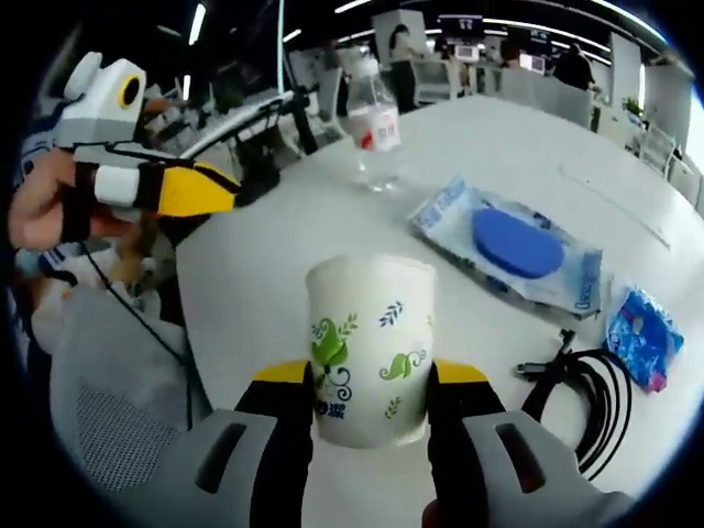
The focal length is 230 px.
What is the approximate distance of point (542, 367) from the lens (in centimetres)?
12.0

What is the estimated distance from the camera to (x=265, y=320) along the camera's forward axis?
20.5cm

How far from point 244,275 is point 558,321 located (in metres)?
0.330

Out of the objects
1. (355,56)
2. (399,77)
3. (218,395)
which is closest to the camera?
(218,395)

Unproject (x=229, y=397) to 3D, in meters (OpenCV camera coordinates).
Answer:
(-0.118, 0.124, 0.153)

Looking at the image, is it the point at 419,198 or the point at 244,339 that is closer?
the point at 244,339

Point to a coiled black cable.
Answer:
[583, 391]

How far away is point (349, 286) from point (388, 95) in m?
0.254

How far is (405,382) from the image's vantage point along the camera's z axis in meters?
0.081

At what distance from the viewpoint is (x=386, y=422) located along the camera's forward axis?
2.87 inches

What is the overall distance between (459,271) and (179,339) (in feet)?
1.046

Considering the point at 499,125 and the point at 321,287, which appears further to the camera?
the point at 499,125

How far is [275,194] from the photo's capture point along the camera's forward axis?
374 millimetres

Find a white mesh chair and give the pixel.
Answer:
(110,429)

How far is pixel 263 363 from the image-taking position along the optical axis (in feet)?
0.573

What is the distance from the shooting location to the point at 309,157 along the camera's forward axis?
1.494 feet

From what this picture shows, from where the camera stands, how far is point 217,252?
0.298 metres

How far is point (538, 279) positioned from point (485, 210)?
0.326 ft

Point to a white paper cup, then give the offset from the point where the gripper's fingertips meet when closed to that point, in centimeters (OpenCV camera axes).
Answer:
(369,347), offset (-0.9, -2.2, -4.5)

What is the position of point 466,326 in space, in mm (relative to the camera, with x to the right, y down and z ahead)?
(82, 55, 167)

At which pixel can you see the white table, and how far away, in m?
(264,286), 0.235 m
